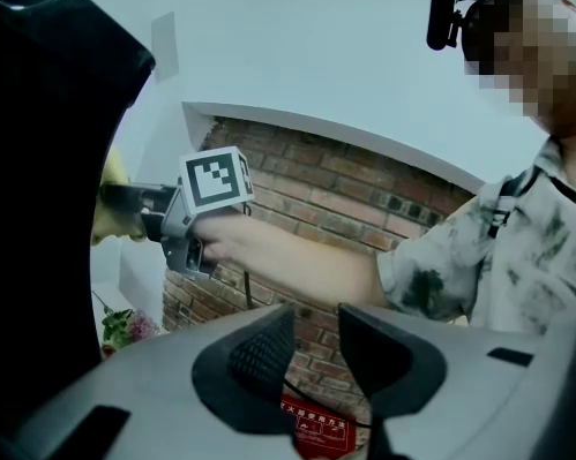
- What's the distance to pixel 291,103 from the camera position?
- 14.6in
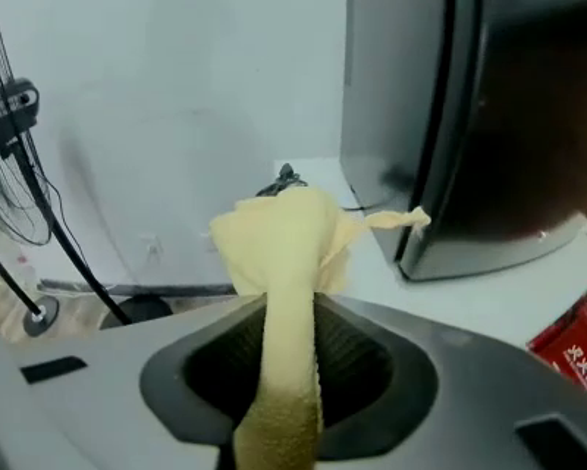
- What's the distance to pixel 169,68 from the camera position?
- 19.4in
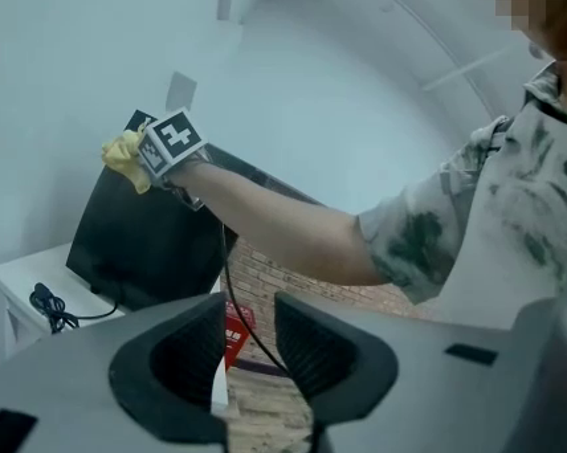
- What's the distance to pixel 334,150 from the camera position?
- 53.7in
